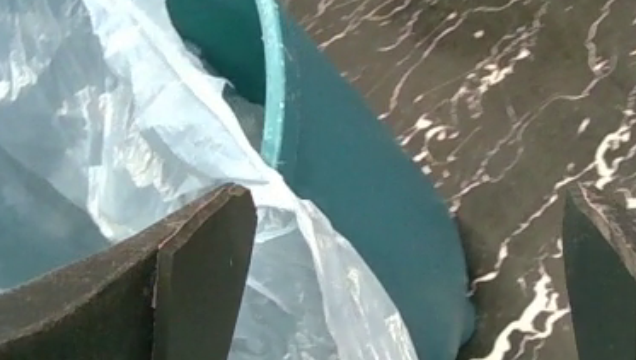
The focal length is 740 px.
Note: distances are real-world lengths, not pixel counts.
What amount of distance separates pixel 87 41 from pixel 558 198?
281 mm

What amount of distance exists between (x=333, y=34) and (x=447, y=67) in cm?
10.1

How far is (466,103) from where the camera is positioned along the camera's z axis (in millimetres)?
486

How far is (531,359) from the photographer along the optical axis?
1.369 feet

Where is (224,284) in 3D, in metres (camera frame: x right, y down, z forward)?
(-0.016, 0.018, 0.139)

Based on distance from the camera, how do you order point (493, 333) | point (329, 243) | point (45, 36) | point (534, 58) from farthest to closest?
1. point (534, 58)
2. point (493, 333)
3. point (45, 36)
4. point (329, 243)

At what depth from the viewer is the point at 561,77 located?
0.458 metres

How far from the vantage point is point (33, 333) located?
82 millimetres

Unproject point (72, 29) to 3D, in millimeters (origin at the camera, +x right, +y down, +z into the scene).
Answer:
(-90, -57, 290)

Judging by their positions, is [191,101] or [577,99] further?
[577,99]

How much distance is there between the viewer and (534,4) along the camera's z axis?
484 mm

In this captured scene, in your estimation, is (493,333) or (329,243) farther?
(493,333)

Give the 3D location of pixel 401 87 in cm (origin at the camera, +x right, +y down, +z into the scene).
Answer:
(6.0, -6.5, 51.4)

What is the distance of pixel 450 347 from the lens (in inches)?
15.69

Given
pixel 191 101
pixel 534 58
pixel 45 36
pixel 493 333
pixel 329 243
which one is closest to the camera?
pixel 329 243

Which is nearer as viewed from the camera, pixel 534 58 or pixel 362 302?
pixel 362 302

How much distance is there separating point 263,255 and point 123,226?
13.3cm

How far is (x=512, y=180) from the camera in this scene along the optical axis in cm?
45.4

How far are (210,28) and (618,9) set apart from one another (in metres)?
0.264

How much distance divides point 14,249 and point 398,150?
171 mm

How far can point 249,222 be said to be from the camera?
158mm

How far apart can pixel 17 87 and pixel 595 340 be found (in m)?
0.258

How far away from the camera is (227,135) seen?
7.82 inches
